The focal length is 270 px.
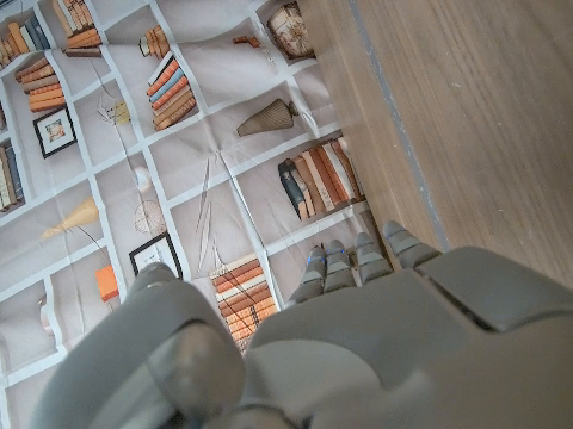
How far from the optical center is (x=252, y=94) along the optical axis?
60.4cm

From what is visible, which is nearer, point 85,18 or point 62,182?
point 62,182

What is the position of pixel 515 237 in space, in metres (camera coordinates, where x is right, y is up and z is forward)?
(0.147, -0.014, 0.164)

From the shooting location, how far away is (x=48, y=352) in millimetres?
562

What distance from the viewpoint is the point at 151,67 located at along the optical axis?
64.9 cm

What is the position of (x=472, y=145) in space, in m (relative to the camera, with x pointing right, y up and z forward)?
(0.128, 0.043, 0.179)

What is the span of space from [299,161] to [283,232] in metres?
0.139

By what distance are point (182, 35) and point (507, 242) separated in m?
0.748

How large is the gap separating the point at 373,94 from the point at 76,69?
0.756 m

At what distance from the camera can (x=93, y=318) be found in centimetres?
55.8

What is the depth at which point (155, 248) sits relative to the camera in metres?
0.563

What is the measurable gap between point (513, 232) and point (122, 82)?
2.598ft

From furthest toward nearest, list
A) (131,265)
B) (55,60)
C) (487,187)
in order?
(55,60), (131,265), (487,187)

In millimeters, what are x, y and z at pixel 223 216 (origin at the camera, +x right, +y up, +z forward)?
(-127, -4, 550)

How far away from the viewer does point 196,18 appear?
667mm

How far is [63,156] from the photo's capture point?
652 millimetres

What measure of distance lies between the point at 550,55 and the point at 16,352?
0.885 metres

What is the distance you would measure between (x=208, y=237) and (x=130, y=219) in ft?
0.603

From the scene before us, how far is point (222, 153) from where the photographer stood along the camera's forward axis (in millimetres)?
579

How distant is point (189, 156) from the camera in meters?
0.591

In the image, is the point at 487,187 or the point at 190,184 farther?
the point at 190,184

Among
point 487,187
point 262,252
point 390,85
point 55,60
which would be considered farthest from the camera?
point 55,60

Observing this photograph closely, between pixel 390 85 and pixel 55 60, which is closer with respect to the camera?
pixel 390 85
